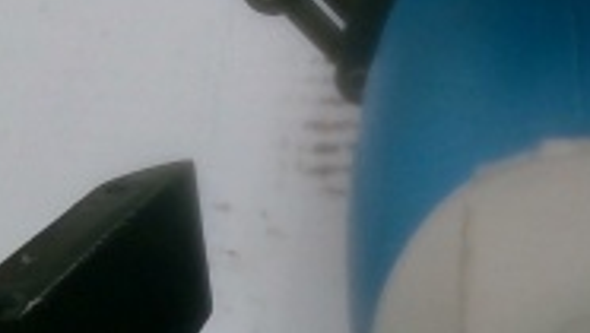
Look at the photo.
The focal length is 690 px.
Tell me if the blue bottle @ column 569, row 42 is nearer to the camera than 0.2 m.
[1] Yes [2] No
1
Tell me if the spot at column 258, row 201 is nearer to the camera than 0.2 m.
[1] No [2] Yes
1
Tell me if the spot at column 299, row 172 is nearer to the camera than 0.8 m.
[1] No [2] Yes
2
Tell me if the spot at column 17, row 99 is nearer to the camera than 0.9 m.
[1] Yes [2] No
1
